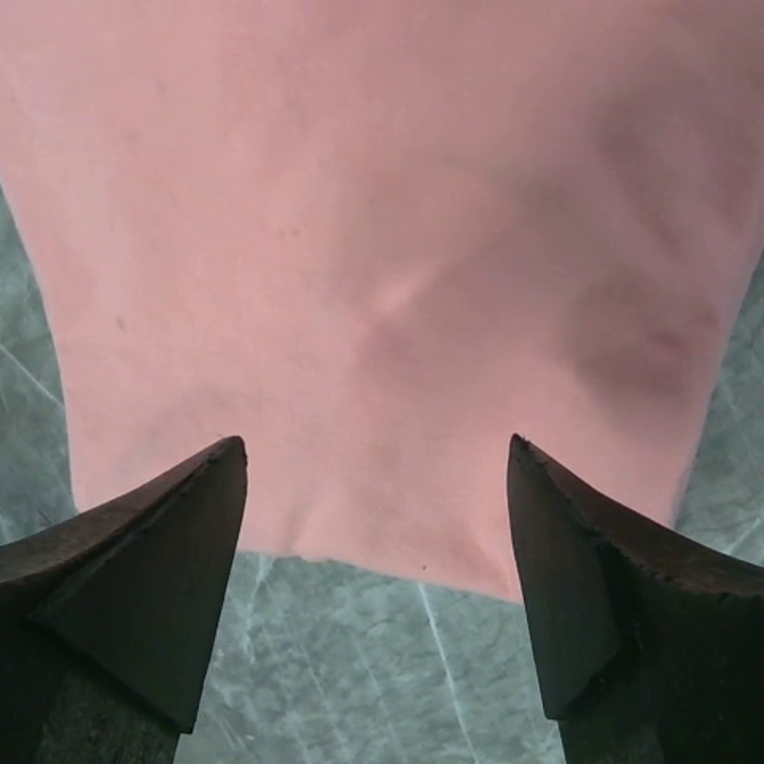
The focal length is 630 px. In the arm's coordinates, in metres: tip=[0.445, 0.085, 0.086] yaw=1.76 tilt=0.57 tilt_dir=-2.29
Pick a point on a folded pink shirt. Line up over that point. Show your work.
Folded pink shirt: pixel (384, 239)
Spot straight below the gripper: (437, 379)
Error right in the picture ≈ -0.015 m
Error up in the picture ≈ 0.042 m
Picture right, in the arm's axes = (cos(yaw), sin(yaw)) = (cos(1.76), sin(1.76)) = (-0.188, 0.982)
Picture up, in the arm's axes = (-sin(yaw), cos(yaw)) = (-0.982, -0.188)
Move = error right × picture right + error up × picture up = -0.015 × (-0.188, 0.982) + 0.042 × (-0.982, -0.188) = (-0.038, -0.023) m
Goal = tip + move = (0.445, 0.085) + (-0.038, -0.023) = (0.407, 0.062) m
Length of the move = √((-0.038)² + (-0.023)²) = 0.044 m
Lined up to begin with (within 0.02 m)? 0.044 ≥ 0.02, so no
